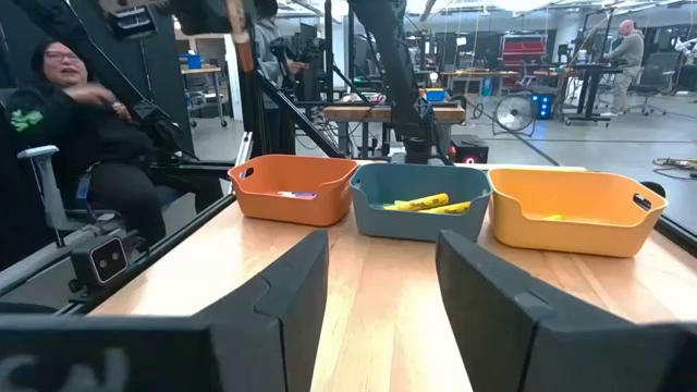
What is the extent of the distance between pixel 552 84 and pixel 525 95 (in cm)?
32.8

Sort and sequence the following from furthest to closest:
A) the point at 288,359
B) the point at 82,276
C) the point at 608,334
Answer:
the point at 82,276 > the point at 288,359 > the point at 608,334

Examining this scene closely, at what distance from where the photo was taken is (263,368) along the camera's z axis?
52 mm

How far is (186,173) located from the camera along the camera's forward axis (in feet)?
3.357

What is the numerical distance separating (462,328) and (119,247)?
1.509 feet

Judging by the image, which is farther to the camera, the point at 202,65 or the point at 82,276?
the point at 202,65

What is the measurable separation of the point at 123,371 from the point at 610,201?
666mm

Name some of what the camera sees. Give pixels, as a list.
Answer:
- seated person (82,131)

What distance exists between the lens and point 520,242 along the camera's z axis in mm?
497

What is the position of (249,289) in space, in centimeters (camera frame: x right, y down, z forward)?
(-2.0, 1.8, 6.9)

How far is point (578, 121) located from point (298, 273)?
4.992 m

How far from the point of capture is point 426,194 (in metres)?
0.614

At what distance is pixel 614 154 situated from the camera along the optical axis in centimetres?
306.7

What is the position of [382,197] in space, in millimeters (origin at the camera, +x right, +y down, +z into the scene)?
(58, 0, 638)

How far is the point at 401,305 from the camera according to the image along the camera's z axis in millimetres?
394

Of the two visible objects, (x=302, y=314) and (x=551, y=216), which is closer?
(x=302, y=314)

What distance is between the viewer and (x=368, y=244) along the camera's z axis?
0.520 meters

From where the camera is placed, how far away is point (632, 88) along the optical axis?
3.778 metres
